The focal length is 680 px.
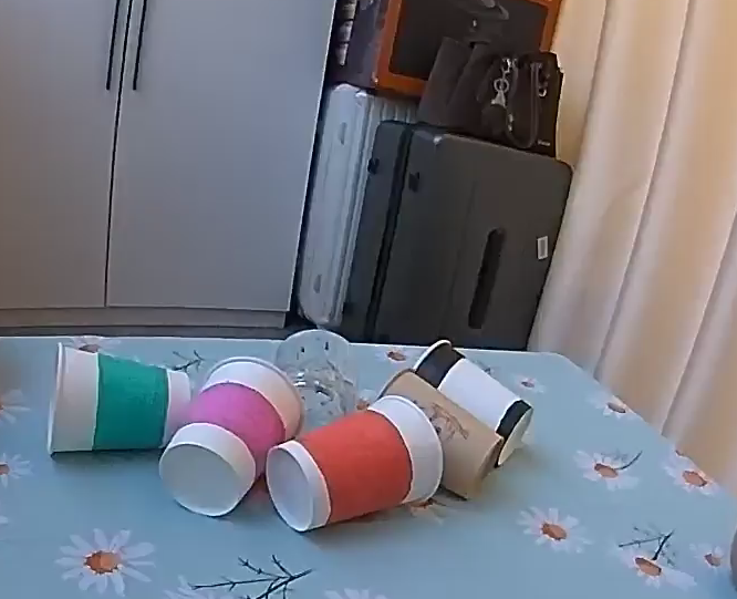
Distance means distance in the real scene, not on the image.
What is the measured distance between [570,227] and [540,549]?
1143mm

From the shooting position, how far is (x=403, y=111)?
1.57 metres

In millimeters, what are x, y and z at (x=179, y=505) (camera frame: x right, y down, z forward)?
(-116, 125, 396)

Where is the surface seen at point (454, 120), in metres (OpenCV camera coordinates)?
(0.185, -0.388, 1.426)

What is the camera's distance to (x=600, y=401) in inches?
28.11

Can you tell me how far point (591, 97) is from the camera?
55.89 inches

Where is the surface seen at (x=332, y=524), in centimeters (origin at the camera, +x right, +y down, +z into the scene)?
(-2.2, 14.0, 41.0)

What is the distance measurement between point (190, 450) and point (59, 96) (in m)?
1.42

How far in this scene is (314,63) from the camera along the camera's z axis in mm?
1706

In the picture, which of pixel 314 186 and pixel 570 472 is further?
pixel 314 186

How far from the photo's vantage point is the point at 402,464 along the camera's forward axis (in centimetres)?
40.4

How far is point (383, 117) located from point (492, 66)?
0.31 meters

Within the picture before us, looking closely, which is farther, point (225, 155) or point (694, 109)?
point (225, 155)

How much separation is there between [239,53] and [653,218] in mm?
1034

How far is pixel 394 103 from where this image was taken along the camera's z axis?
1.57m

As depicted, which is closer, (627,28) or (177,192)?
(627,28)

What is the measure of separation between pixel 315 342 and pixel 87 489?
0.668 ft

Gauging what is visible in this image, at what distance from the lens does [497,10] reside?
4.953ft

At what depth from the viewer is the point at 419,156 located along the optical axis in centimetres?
139.2

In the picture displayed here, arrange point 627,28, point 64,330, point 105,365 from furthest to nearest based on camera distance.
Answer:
point 64,330, point 627,28, point 105,365

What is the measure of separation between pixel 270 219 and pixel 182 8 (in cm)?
61.2

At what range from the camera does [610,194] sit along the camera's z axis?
1.39 m

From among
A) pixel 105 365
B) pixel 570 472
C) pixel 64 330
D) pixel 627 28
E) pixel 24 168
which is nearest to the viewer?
pixel 105 365
